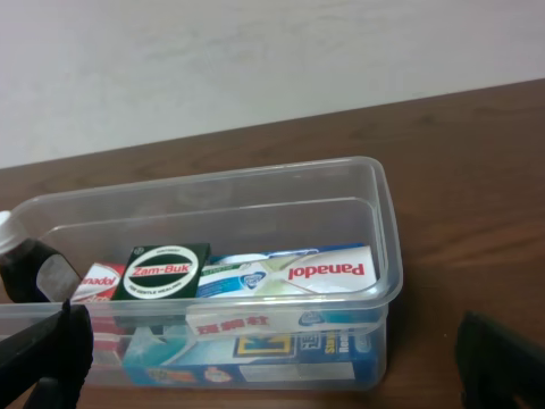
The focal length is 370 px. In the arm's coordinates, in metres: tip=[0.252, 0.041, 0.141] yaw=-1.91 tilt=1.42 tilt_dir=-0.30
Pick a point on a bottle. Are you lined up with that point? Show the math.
Bottle: at (40, 277)
Where the gripper would land if lowered straight down: below the image
Offset right in the image: about -0.214 m
Offset up in the image: about 0.148 m
Image right, in the arm's axes = (cos(yaw), sin(yaw)) = (cos(-1.91), sin(-1.91)) = (-0.333, -0.943)
Image up, in the arm's axes = (-sin(yaw), cos(yaw)) = (0.943, -0.333)
Move = offset right * image right + offset up * image up = -0.214 * (-0.333, -0.943) + 0.148 * (0.943, -0.333) = (0.211, 0.153) m
New position = tip + move = (0.252, 0.041) + (0.211, 0.153) = (0.463, 0.194) m
Length of the move = sqrt(0.211^2 + 0.153^2) = 0.261 m
Lined up (within 0.02 m)? 0.261 >= 0.02, so no
